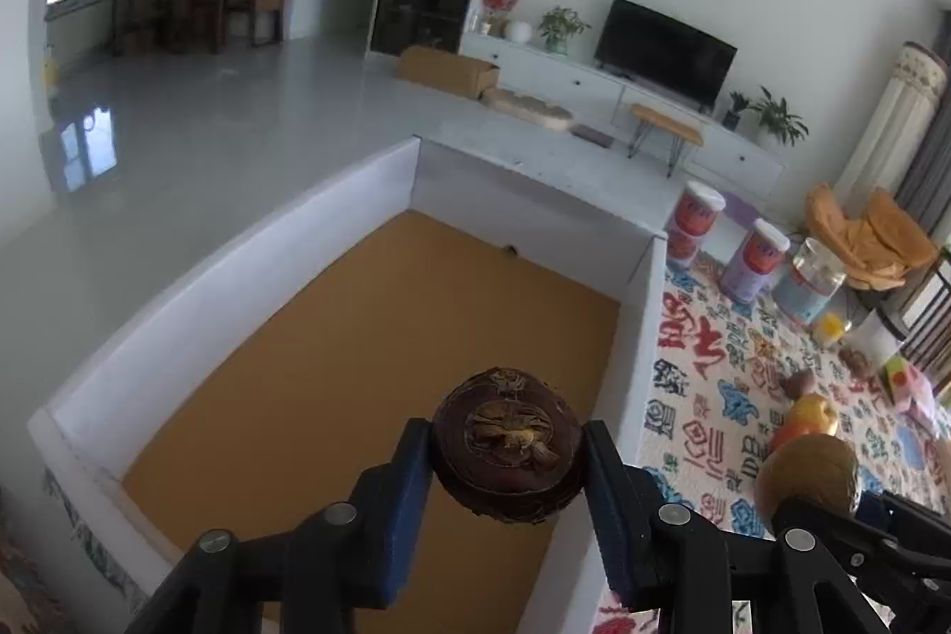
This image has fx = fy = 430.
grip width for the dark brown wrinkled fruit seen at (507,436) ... 3.6 cm
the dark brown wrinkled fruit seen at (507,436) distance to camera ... 10.3 cm
